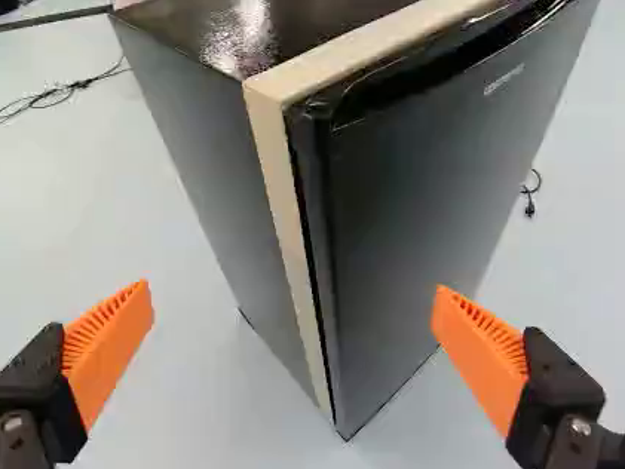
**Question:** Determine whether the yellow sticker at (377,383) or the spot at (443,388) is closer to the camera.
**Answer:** not in frame

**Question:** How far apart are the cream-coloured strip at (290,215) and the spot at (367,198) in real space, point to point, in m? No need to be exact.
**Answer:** 0.07m

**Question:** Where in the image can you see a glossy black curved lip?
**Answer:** (460,51)

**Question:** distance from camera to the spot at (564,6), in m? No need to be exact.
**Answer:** 0.36m

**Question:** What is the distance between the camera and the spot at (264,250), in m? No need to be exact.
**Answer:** 0.45m

